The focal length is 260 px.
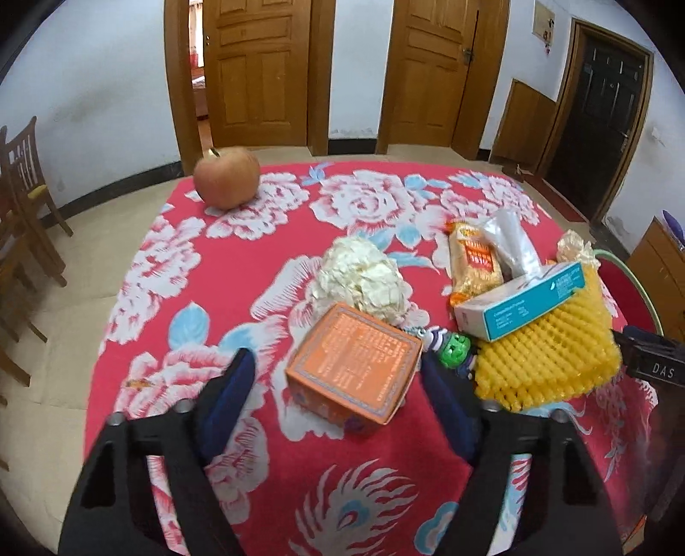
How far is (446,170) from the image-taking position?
1.163 ft

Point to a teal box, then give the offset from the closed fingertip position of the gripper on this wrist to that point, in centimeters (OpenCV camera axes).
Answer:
[522,300], offset (10.3, -2.5, -0.8)

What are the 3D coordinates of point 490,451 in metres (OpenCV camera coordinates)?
(0.040, 0.045, 0.051)

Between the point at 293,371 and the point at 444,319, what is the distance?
0.119 metres

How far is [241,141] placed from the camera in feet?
5.633

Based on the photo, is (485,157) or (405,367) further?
(485,157)

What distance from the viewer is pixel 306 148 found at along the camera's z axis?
1731 millimetres

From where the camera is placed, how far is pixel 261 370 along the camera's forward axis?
0.145m

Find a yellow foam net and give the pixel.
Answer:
(548, 355)

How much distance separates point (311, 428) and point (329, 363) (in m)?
0.049

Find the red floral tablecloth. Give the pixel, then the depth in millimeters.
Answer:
[240, 257], 208 millimeters

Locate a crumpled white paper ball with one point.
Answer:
(362, 278)

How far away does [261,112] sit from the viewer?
1.546m

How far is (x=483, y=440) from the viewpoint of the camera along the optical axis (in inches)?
2.30

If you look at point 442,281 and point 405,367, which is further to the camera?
point 442,281

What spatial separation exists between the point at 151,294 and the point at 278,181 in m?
0.195

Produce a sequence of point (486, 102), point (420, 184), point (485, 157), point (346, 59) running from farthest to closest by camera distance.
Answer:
point (485, 157), point (486, 102), point (346, 59), point (420, 184)

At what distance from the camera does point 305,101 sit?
4.825 feet

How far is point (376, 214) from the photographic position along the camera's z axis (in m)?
0.257

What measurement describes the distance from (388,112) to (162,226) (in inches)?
69.28

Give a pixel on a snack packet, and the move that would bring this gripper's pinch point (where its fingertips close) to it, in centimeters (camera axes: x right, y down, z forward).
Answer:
[473,265], offset (10.4, -4.8, 5.4)

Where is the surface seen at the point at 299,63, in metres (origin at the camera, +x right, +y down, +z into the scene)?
(-0.259, -1.431, 1.259)

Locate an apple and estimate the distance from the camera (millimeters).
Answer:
(227, 178), 219 millimeters
